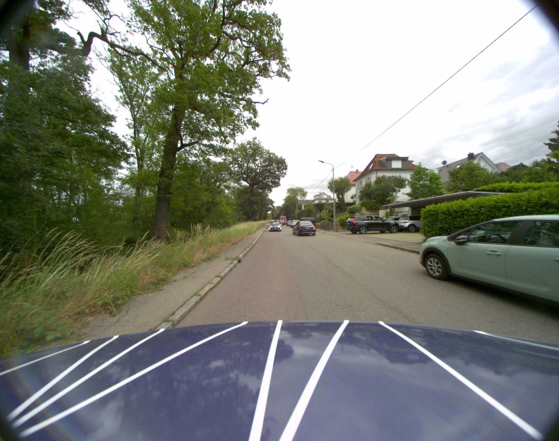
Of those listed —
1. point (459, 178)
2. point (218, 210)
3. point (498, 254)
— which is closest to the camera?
point (498, 254)

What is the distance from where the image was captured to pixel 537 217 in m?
5.38

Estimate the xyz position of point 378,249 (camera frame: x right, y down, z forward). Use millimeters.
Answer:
(5036, 1401, 10105)

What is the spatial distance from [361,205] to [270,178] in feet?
67.9

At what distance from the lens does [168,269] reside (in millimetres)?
5297

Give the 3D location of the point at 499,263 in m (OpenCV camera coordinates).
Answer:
(3.62, 0.68, 3.25)

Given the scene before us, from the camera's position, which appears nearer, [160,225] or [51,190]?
[51,190]

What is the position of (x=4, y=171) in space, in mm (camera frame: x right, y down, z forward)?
(-5266, -969, 3739)

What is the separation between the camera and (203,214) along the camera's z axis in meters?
17.8

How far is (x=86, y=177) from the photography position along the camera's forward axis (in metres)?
11.5

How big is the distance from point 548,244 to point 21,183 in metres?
9.75

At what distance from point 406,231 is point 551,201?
47.2ft

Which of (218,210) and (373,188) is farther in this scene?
(373,188)

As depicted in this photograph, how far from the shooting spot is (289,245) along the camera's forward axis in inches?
519

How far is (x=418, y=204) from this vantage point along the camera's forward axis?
760 inches

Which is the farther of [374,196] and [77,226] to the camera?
[374,196]

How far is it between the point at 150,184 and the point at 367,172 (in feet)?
117

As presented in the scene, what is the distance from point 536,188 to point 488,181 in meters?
16.2

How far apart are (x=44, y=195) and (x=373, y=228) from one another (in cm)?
2056

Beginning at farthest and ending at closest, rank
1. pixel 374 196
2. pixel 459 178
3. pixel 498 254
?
pixel 459 178
pixel 374 196
pixel 498 254

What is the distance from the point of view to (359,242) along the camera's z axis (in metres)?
13.4

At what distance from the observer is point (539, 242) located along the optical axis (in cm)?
300

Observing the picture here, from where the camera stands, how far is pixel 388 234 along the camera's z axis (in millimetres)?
18483
